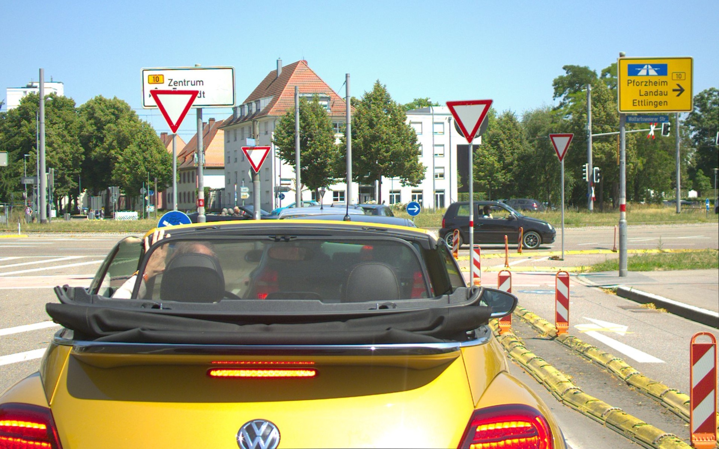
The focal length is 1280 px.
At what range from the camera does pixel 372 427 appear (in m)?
3.39

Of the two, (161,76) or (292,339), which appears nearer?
(292,339)

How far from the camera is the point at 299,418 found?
11.2ft

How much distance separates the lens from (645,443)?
8.11 meters

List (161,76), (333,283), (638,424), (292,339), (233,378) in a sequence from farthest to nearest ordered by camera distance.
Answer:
(161,76), (638,424), (333,283), (292,339), (233,378)

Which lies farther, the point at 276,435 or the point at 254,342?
the point at 254,342

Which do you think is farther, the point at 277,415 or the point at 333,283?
the point at 333,283

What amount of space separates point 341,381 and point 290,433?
193mm

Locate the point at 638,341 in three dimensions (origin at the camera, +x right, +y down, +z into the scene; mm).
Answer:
(3176, 1365, 14470)

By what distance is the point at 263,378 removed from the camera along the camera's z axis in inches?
131

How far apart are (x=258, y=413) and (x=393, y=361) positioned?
45cm

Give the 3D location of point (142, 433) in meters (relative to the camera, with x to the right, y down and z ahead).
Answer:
(-0.57, 0.56, 3.39)

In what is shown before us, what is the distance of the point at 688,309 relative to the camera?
1804cm

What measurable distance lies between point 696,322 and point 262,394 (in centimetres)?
1441

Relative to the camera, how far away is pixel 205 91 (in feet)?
70.0

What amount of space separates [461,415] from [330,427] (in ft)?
1.20

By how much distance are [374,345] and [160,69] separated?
22.4m

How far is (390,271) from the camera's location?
4.64m

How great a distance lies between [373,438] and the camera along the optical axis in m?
3.38

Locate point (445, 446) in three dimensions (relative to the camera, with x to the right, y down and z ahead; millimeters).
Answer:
(231, 589, 3352)

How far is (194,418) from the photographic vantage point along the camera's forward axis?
3.39 metres

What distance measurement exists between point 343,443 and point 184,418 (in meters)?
0.43

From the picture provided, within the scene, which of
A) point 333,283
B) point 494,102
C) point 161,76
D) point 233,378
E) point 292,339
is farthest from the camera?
point 161,76
